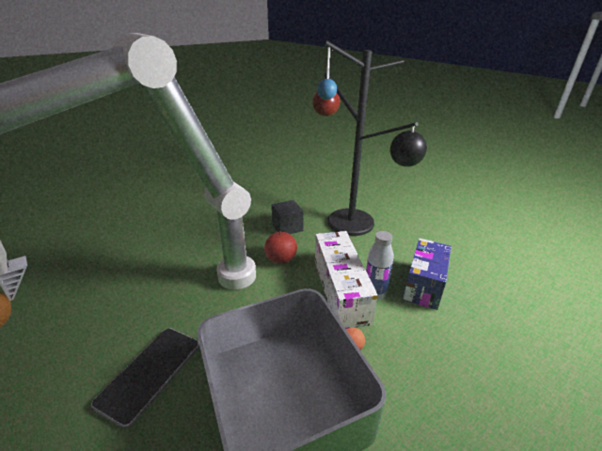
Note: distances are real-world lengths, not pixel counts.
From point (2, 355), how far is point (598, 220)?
1.374m

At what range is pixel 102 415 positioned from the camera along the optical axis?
1.622ft

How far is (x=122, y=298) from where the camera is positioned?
0.691 metres

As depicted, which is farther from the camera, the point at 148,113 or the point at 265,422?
the point at 148,113

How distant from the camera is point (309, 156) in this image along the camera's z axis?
1322mm

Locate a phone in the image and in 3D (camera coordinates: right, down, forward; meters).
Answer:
[145, 378], at (-0.240, 0.235, 0.537)

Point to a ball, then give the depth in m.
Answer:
(326, 88), 0.685 m

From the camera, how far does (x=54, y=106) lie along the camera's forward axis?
0.404 metres

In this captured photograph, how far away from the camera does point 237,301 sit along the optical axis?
0.686m

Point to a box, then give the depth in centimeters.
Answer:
(344, 280), 62.6 centimeters

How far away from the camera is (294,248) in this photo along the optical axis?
29.93 inches

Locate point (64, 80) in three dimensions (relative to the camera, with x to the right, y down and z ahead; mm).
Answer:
(-271, -166, 399)

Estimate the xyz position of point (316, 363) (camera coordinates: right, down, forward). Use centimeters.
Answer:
(2.5, 22.4, 56.6)

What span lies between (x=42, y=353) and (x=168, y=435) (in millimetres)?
283

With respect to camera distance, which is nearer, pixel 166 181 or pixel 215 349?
pixel 215 349

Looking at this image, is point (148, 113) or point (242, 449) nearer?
point (242, 449)

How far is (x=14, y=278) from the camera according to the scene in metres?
0.466

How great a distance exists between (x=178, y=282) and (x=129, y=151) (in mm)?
848

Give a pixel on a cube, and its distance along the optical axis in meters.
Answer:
(287, 217), 0.851 meters

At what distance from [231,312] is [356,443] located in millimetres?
249

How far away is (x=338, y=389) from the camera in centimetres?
52.8
